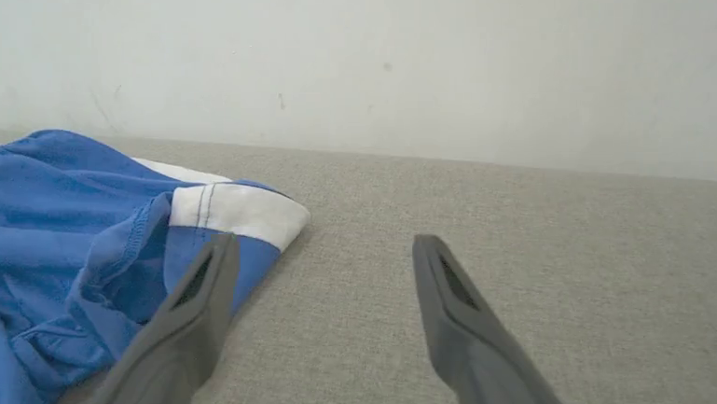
Could you check if the point at <581, 79> is closer to the camera than 0.29 m? (yes/no)
No.

Quick sanity check: the point at <504, 271> more than 0.1 m out from the camera? (yes/no)
Yes.

Is distance camera to the point at <104, 29> smaller than 0.8 m? (yes/no)
Yes.

